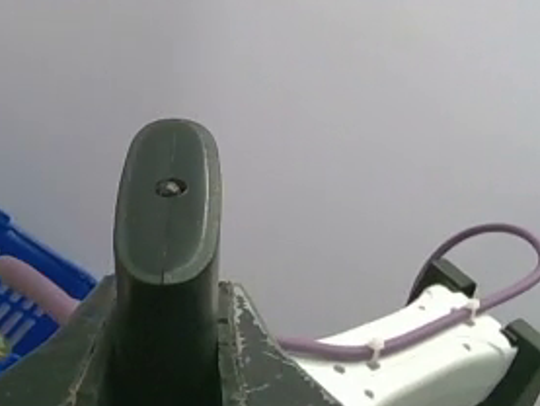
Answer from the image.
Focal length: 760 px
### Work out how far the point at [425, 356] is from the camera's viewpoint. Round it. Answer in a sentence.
It's about 43 cm away.

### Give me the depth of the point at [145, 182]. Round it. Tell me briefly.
Maybe 11 cm.

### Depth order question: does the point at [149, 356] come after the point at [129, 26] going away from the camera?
No.

